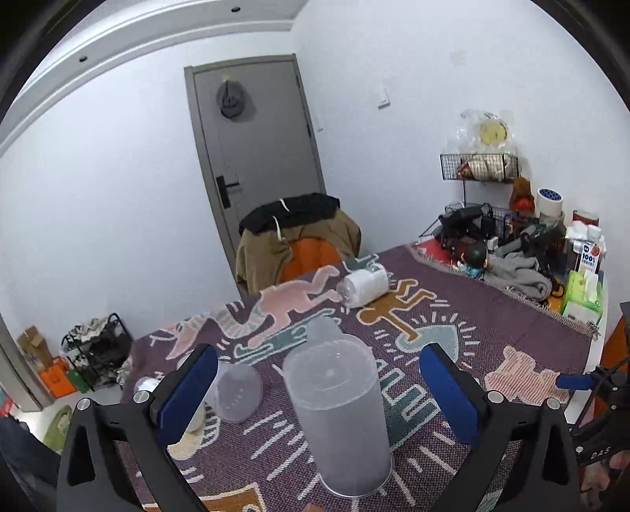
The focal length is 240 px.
* **distance camera to pixel x=253, y=323 (centimeters):** 51.1
* **distance pixel x=232, y=281 to pixel x=246, y=133 (centimeters):** 110.2
* **pixel x=232, y=281 to pixel x=269, y=257 depth separation (centimeters):** 66.1
